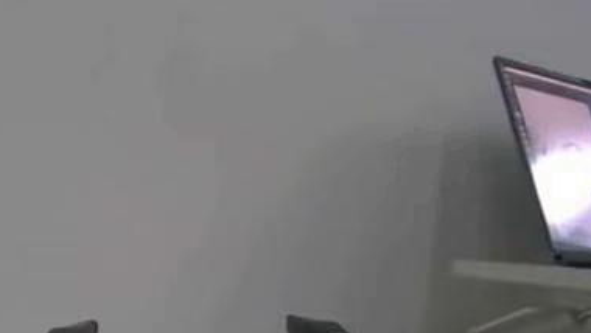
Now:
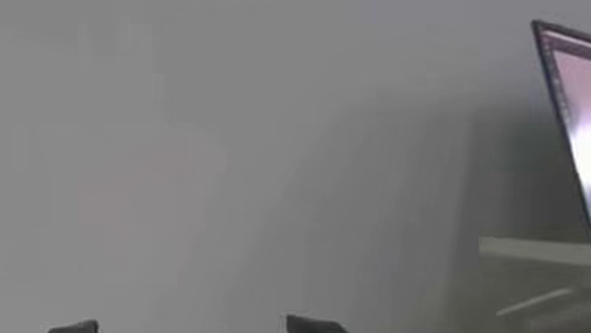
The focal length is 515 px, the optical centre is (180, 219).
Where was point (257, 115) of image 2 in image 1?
[240, 147]
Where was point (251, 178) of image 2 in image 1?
[236, 206]
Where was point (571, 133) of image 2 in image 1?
[532, 162]
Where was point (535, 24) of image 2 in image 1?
[496, 60]
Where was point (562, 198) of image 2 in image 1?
[530, 221]
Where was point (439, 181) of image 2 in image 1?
[414, 206]
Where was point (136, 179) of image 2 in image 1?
[126, 208]
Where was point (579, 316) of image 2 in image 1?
out of view
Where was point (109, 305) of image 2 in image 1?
[101, 330]
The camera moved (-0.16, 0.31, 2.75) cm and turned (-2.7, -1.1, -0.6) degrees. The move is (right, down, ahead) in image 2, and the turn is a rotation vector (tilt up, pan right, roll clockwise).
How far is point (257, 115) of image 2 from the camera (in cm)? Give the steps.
Match in image 1: (240, 147)
Lens distortion: small
Without the rotation = (240, 147) rotated by (2.7, 1.1, 0.6) degrees = (251, 123)
Parallax in y = 123 − 115 = 8 px, too small to triangulate
Depth by eye ≈ 55.8 cm
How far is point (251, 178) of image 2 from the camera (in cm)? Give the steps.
Match in image 1: (236, 206)
Lens distortion: small
Without the rotation = (236, 206) rotated by (2.7, 1.1, 0.6) degrees = (246, 182)
Parallax in x = 246 − 251 = -5 px, too small to triangulate
Depth by eye ≈ 56.0 cm
